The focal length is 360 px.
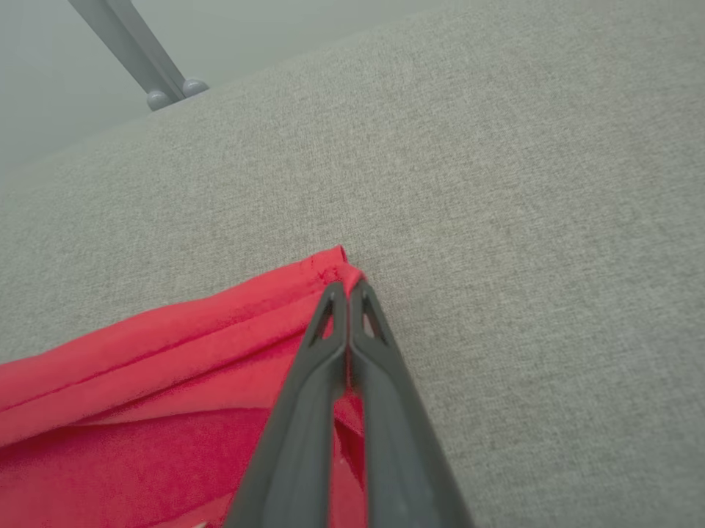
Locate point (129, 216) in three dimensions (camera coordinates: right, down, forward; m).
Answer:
(-0.144, -0.031, 0.226)

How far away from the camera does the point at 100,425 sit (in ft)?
0.50

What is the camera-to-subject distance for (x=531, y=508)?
0.12 m

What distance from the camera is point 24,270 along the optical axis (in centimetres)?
22.6

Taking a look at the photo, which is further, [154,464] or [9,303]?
[9,303]

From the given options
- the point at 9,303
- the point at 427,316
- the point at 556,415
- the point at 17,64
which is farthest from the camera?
the point at 17,64

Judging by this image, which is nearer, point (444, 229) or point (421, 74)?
point (444, 229)

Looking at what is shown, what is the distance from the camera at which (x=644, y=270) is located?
0.15 m

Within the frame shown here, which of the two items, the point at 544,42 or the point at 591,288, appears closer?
the point at 591,288

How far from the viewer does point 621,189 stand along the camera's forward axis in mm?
165

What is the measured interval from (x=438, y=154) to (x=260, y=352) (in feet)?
0.44

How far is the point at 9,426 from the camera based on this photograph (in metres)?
0.14

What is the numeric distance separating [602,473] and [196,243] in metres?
0.20

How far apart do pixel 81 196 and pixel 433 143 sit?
24.9cm

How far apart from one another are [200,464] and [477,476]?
10.5 centimetres

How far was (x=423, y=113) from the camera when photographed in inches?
8.39

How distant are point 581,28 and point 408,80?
11.1cm

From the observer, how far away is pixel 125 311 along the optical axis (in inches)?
7.43

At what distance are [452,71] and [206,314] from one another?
0.664 feet

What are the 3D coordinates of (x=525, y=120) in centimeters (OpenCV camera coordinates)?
(9.1, -7.6, 19.5)

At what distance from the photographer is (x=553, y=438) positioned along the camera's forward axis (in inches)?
5.01

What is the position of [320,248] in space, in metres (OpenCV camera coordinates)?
(-0.016, -0.007, 0.181)

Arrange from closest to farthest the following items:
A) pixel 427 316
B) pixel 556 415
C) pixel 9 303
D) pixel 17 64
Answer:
pixel 556 415, pixel 427 316, pixel 9 303, pixel 17 64
